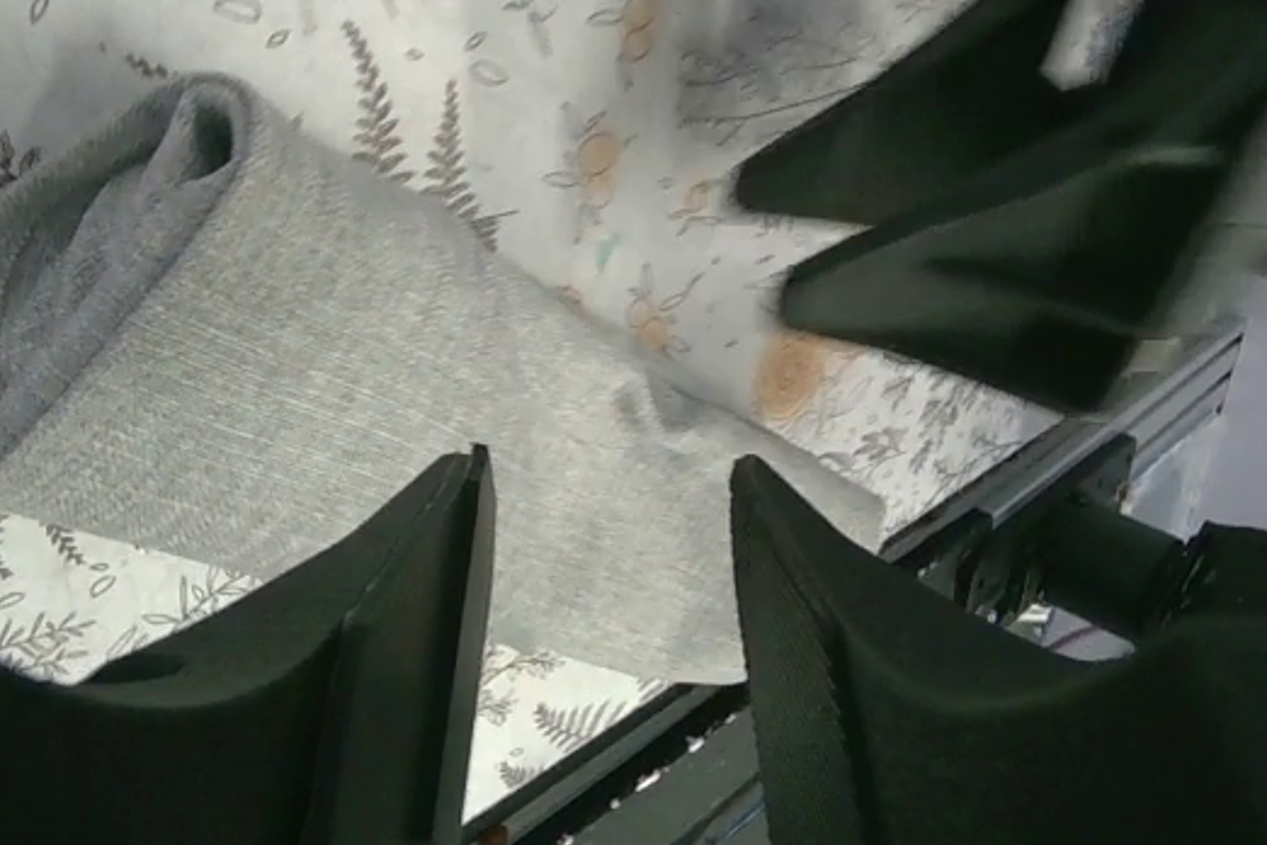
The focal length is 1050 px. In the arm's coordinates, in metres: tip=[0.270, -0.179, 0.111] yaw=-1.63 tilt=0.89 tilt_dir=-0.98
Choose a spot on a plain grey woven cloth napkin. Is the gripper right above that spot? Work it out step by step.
Plain grey woven cloth napkin: at (246, 333)
Going straight down, the gripper lands at: (367, 343)
Offset right in the picture ≈ -0.024 m
Offset up in the picture ≈ 0.010 m
Picture right, in the arm's axes = (cos(yaw), sin(yaw)) = (cos(-1.63), sin(-1.63)) = (-0.059, -0.998)
Picture up, in the arm's axes = (-sin(yaw), cos(yaw)) = (0.998, -0.059)
Move = offset right × picture right + offset up × picture up = -0.024 × (-0.059, -0.998) + 0.010 × (0.998, -0.059) = (0.011, 0.023) m
New position = tip + move = (0.270, -0.179) + (0.011, 0.023) = (0.281, -0.156) m
Length of the move = √(0.011² + 0.023²) = 0.025 m
Lined up (within 0.02 m)? 0.025 ≥ 0.02, so no
